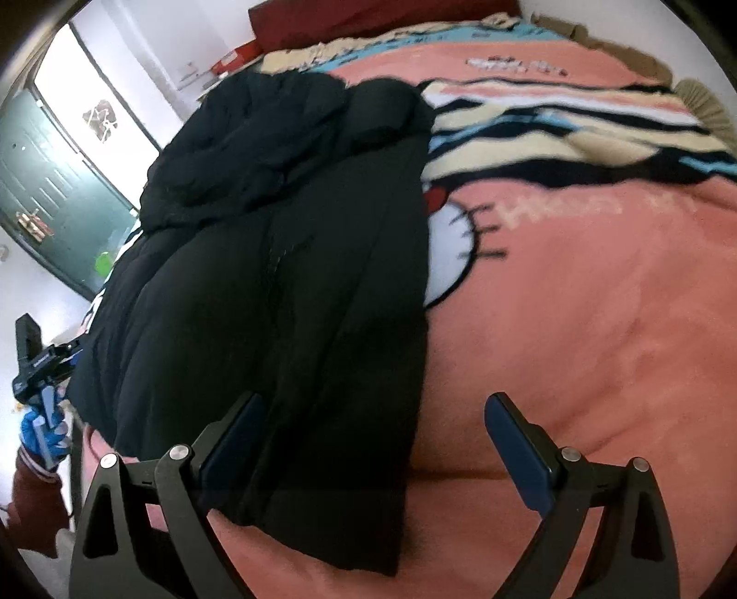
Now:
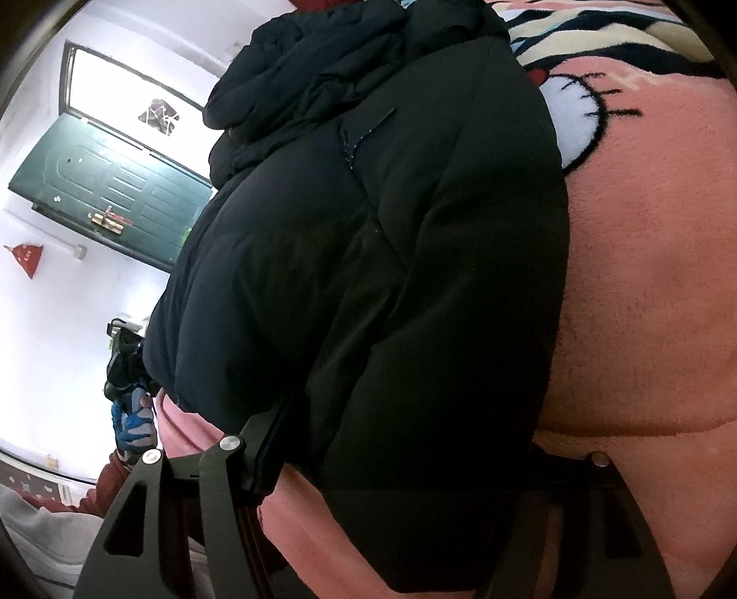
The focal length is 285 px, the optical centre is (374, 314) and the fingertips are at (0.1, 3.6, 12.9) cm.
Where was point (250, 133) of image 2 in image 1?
[186, 201]
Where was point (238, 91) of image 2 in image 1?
[184, 162]
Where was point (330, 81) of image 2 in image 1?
[264, 172]
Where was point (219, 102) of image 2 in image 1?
[166, 167]
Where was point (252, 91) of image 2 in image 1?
[195, 166]
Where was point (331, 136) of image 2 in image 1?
[259, 237]
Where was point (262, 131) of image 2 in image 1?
[197, 201]
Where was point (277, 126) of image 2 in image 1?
[210, 200]
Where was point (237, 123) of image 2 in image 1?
[177, 187]
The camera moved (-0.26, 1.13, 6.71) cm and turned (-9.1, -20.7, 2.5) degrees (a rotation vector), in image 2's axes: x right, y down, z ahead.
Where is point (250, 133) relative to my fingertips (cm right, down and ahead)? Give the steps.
In image 1: (186, 201)
Lens distortion: too large to triangulate
Depth ≈ 19.1 cm
Right of the camera ≈ -10.7 cm
Down from the camera ≈ -15.6 cm
From the fingertips = (right, down, depth) − fingertips = (-10.7, -15.6, 19.1) − (0.1, 3.6, 12.9) = (-10.8, -19.2, 6.2) cm
Would the fingertips close on that exact spot? no
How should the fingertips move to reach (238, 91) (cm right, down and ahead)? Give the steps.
In image 1: (184, 162)
Lens distortion: too large to triangulate
Depth ≈ 15.9 cm
Right of the camera ≈ -11.2 cm
Down from the camera ≈ -18.3 cm
From the fingertips = (right, down, depth) − fingertips = (-11.2, -18.3, 15.9) − (0.1, 3.6, 12.9) = (-11.3, -21.9, 3.0) cm
Would the fingertips close on that exact spot? no
